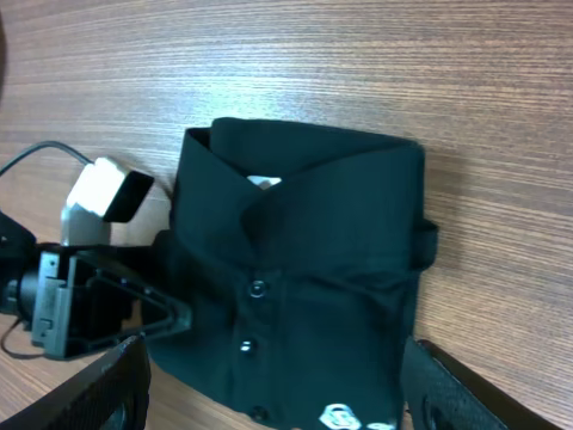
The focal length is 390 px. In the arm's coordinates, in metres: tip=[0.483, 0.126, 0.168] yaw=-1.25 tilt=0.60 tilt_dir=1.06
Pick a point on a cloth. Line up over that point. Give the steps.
Cloth: pixel (295, 257)
Where the gripper would land: (389, 275)
Offset right in the picture ≈ -0.060 m
Offset up in the picture ≈ 0.007 m
Picture right, in the arm's axes = (cos(yaw), sin(yaw)) = (cos(-1.25), sin(-1.25)) = (0.315, -0.949)
Picture up, in the arm's axes = (-sin(yaw), cos(yaw)) = (0.949, 0.315)
Move = offset right × picture right + offset up × picture up = -0.060 × (0.315, -0.949) + 0.007 × (0.949, 0.315) = (-0.012, 0.059) m
New position = tip + move = (0.483, 0.126) + (-0.012, 0.059) = (0.471, 0.185) m
Length of the move = √((-0.012)² + 0.059²) = 0.060 m
Lined up before the move (within 0.02 m)? 0.060 ≥ 0.02, so no
